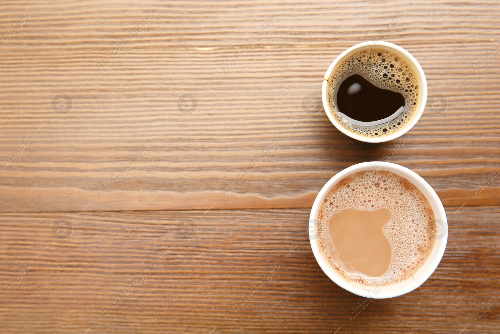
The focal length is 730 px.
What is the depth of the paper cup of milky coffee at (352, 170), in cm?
49.7
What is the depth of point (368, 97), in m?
0.503
